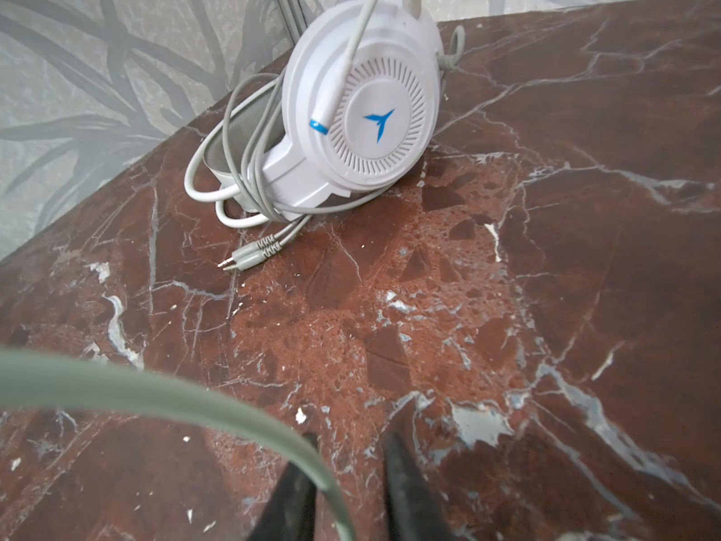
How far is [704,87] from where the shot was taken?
19.3 centimetres

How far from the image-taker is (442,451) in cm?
12.0

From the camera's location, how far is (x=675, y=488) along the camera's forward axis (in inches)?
3.85

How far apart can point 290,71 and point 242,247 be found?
125 mm

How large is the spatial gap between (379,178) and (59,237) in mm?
425

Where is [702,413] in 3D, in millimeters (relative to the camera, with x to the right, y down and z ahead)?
(113, 44, 106)

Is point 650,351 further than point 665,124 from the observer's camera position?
No

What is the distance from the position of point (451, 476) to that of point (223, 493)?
0.099 meters

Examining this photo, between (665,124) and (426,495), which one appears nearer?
(426,495)

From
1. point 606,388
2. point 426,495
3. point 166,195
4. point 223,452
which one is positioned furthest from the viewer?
point 166,195

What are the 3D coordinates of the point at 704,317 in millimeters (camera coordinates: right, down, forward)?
(131, 17, 123)

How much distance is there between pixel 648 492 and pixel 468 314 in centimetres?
7.8

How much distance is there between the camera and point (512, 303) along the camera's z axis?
0.147m

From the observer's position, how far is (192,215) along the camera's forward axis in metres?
0.293

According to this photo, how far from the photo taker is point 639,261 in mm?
142

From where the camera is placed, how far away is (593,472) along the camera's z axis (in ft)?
0.343

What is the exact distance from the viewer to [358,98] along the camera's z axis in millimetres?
160

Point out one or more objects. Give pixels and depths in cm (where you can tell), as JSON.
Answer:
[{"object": "white headphones", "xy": [365, 121], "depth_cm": 16.9}, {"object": "cable", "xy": [113, 388]}]
